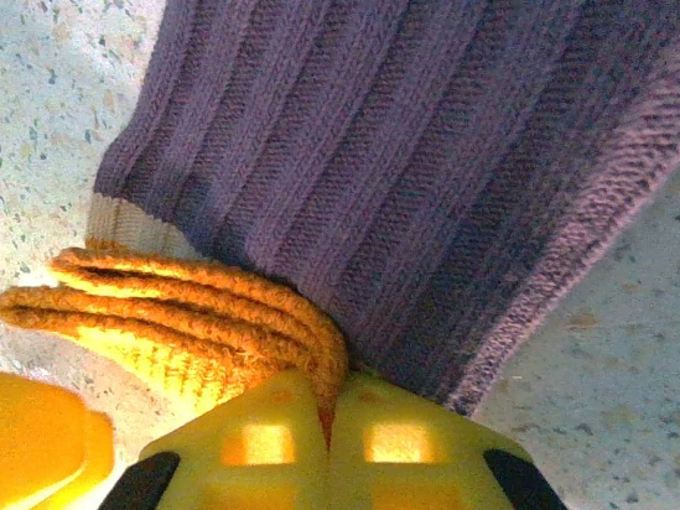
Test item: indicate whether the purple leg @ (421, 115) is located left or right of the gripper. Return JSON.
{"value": "right"}
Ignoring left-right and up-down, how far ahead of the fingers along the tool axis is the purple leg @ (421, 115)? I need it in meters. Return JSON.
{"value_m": 0.012}
